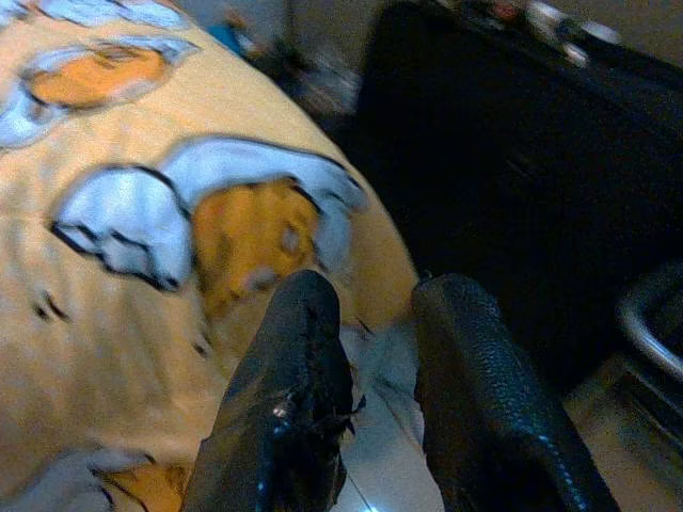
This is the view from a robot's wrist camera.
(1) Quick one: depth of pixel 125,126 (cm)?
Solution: 36.3 cm
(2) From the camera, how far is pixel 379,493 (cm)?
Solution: 78.1 cm
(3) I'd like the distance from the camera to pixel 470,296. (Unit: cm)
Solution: 8.1 cm
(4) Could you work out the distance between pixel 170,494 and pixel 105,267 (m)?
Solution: 0.267 m
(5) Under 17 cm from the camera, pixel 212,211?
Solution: nope
